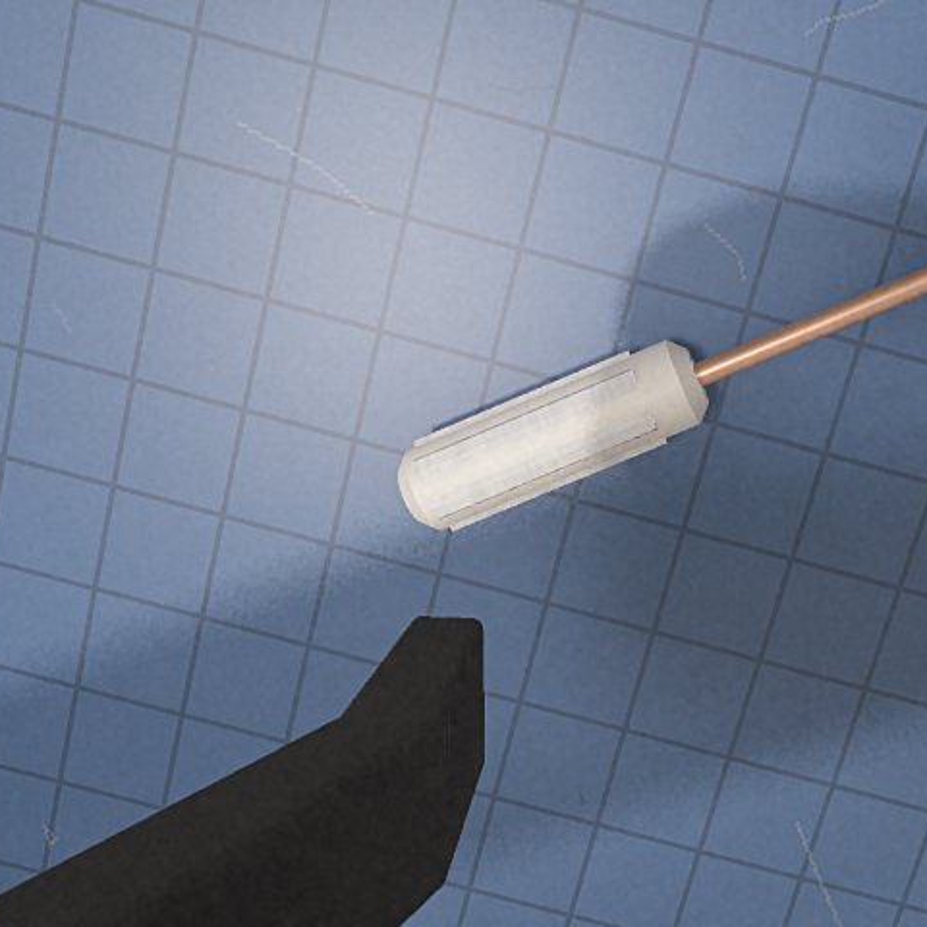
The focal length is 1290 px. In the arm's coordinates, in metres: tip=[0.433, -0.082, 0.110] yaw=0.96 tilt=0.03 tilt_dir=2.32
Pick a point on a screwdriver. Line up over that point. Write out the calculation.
Screwdriver: pixel (649, 394)
Where the gripper would land: (731, 480)
Gap right in the picture ~ -0.016 m
Gap up in the picture ~ 0.019 m
Picture right, in the arm's axes = (cos(yaw), sin(yaw)) = (cos(0.96), sin(0.96)) = (0.574, 0.819)
Picture up, in the arm's axes = (-sin(yaw), cos(yaw)) = (-0.819, 0.574)
Move = gap right * picture right + gap up * picture up = -0.016 * (0.574, 0.819) + 0.019 * (-0.819, 0.574) = (-0.025, -0.002) m
Target = tip + move = (0.433, -0.082) + (-0.025, -0.002) = (0.408, -0.084) m
Length of the move = sqrt((-0.025)**2 + (-0.002)**2) = 0.025 m
Lined up already (within 0.02 m)? 0.025 >= 0.02, so no
